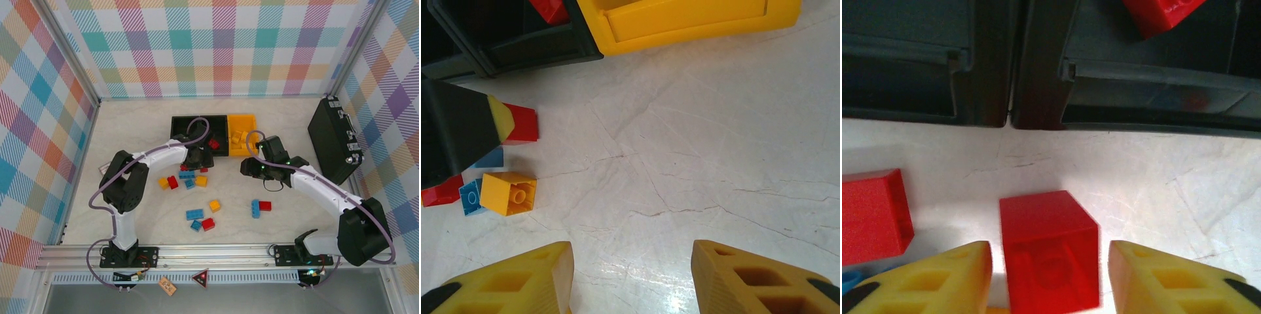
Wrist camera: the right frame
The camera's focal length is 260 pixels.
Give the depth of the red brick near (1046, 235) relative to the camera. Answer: 7.7 centimetres
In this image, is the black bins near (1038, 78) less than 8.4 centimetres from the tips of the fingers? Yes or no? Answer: yes
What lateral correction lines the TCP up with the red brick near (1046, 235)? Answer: left: 0.1 centimetres
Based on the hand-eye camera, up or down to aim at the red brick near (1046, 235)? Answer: up
